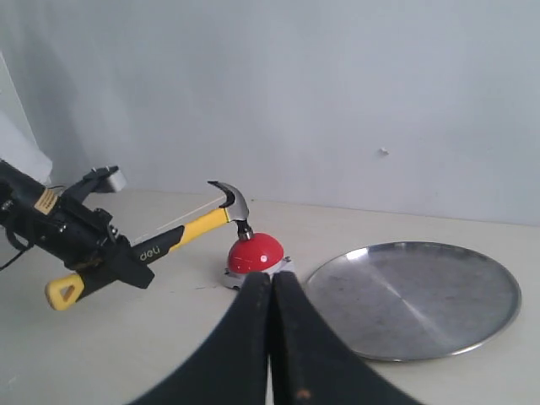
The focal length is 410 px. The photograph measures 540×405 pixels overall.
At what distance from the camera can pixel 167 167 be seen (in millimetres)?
1250

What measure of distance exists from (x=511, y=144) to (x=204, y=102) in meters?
0.672

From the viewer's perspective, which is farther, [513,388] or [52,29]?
[52,29]

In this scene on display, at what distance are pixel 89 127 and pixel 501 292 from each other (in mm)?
1330

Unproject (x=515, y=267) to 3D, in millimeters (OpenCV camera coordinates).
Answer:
(329, 109, 558)

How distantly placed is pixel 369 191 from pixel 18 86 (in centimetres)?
150.4

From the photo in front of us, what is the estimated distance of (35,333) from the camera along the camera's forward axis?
2.186ft

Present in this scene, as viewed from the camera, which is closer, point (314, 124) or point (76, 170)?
point (314, 124)

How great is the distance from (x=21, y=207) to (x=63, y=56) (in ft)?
3.435

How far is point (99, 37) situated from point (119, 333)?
0.892 meters

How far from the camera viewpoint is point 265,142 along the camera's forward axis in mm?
958

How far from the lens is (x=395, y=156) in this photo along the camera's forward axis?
30.14 inches

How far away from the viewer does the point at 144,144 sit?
4.161ft

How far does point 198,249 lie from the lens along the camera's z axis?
2.753ft

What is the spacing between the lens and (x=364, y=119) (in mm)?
775

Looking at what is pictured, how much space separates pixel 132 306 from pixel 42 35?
3.675 feet

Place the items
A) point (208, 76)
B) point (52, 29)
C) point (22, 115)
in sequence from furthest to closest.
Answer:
point (22, 115)
point (52, 29)
point (208, 76)

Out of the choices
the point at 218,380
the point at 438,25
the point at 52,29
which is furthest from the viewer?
the point at 52,29

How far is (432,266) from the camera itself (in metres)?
0.593

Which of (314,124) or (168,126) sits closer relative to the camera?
(314,124)

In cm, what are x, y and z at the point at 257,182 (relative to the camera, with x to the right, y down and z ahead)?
(-2.6, -0.8, 103.3)

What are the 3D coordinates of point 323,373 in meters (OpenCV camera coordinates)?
(0.009, 0.031, 0.069)

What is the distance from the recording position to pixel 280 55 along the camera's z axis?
2.744 ft
